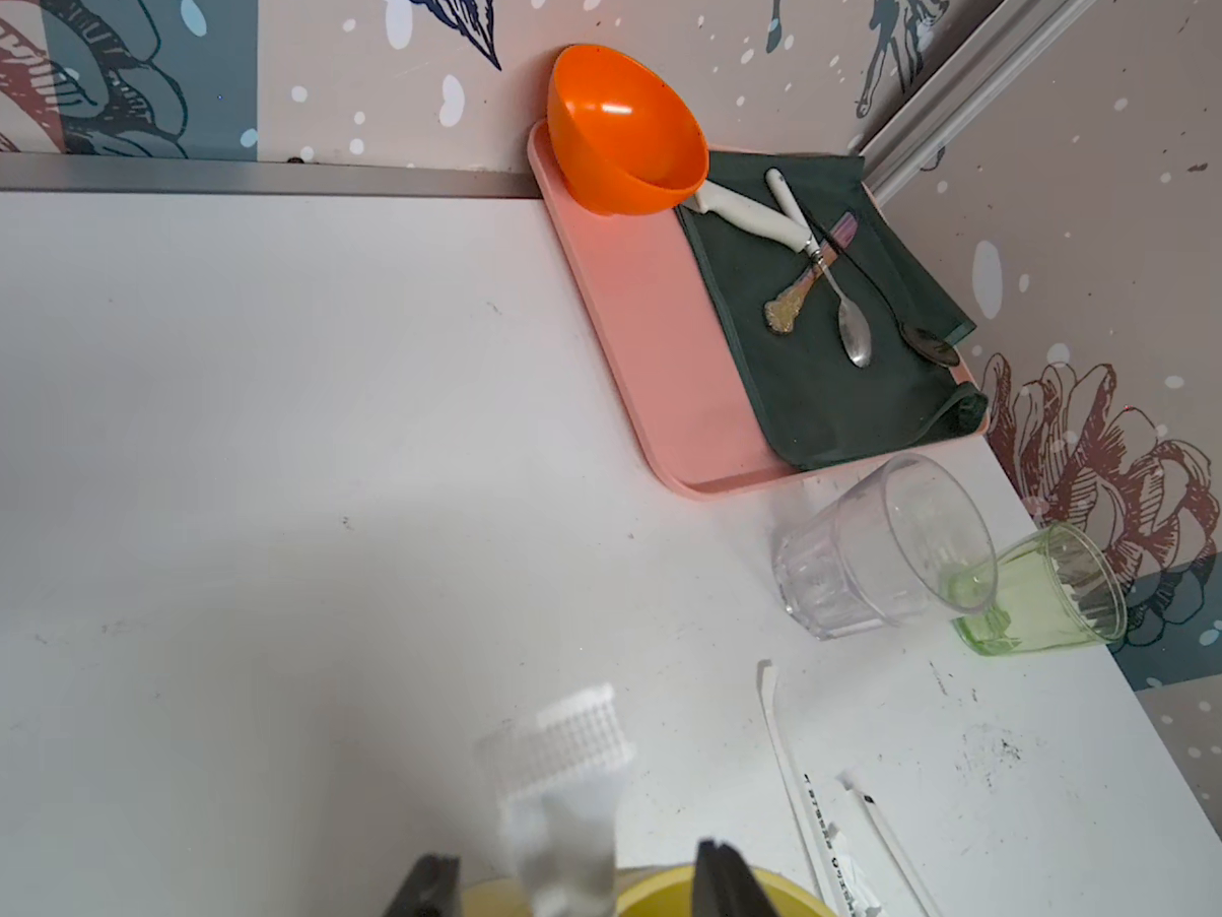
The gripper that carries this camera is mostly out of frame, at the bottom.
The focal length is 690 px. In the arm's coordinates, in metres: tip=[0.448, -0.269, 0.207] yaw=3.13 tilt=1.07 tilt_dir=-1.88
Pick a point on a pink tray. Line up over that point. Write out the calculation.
Pink tray: pixel (629, 317)
Where the gripper would land: (327, 903)
Offset right in the picture ≈ 0.130 m
Offset up in the picture ≈ 0.306 m
Picture right, in the arm's axes = (cos(yaw), sin(yaw)) = (cos(3.13), sin(3.13)) = (-1.000, 0.012)
Picture up, in the arm's axes = (-sin(yaw), cos(yaw)) = (-0.012, -1.000)
Move = offset right × picture right + offset up × picture up = 0.130 × (-1.000, 0.012) + 0.306 × (-0.012, -1.000) = (-0.134, -0.304) m
Goal = tip + move = (0.448, -0.269) + (-0.134, -0.304) = (0.314, -0.573) m
Length of the move = √((-0.134)² + (-0.304)²) = 0.332 m
Lined up before the move (within 0.02 m)? 0.332 ≥ 0.02, so no
